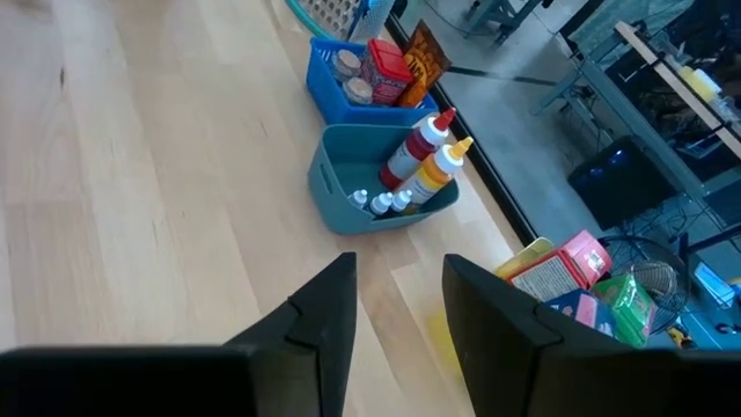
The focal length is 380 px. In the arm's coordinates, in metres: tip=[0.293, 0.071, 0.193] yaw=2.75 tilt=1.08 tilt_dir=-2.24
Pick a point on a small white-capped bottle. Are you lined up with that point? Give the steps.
Small white-capped bottle: pixel (359, 197)
Spot straight below the gripper: (245, 398)
Error right in the picture ≈ 0.065 m
Error up in the picture ≈ 0.173 m
Picture right, in the arm's axes = (cos(yaw), sin(yaw)) = (cos(2.75), sin(2.75)) = (-0.924, 0.382)
Picture up, in the arm's axes = (-sin(yaw), cos(yaw)) = (-0.382, -0.924)
Move = error right × picture right + error up × picture up = 0.065 × (-0.924, 0.382) + 0.173 × (-0.382, -0.924) = (-0.126, -0.135) m
New position = tip + move = (0.293, 0.071) + (-0.126, -0.135) = (0.167, -0.064) m
Distance to move = √((-0.126)² + (-0.135)²) = 0.185 m
Lined up (within 0.02 m)? 0.185 ≥ 0.02, so no
